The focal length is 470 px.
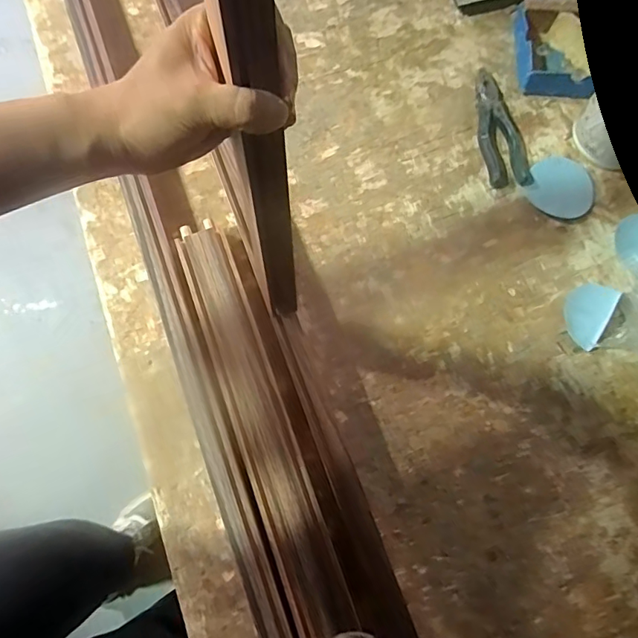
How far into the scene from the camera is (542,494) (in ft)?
1.806

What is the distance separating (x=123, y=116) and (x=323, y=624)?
1.516ft

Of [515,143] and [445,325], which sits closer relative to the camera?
[445,325]

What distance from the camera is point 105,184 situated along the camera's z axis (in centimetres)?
64.7

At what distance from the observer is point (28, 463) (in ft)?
4.202

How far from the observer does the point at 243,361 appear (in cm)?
53.8

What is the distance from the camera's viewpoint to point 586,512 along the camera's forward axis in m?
0.546

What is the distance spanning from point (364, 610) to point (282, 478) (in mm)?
163

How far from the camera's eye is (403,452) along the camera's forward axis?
55.8cm

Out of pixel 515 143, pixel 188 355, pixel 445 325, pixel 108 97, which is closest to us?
pixel 108 97

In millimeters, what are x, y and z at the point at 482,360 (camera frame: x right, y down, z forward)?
(205, 52, 592)

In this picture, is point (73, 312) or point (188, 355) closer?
point (188, 355)

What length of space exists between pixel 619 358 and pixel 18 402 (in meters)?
1.435

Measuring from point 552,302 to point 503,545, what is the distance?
1.005 feet

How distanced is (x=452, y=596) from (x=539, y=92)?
0.694 meters

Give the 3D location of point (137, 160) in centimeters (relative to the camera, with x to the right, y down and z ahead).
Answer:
(-12.0, -10.5, 31.4)

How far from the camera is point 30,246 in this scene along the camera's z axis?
1.396 m

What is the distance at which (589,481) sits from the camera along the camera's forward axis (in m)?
0.556

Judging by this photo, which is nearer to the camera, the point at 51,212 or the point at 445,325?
the point at 445,325

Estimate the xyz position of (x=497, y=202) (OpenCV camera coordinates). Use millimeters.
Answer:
(248, -162, 658)

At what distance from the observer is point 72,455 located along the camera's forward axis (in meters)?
1.308

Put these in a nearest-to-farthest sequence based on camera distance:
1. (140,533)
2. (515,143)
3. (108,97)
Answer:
(108,97), (515,143), (140,533)

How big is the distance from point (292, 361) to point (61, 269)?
1148 millimetres
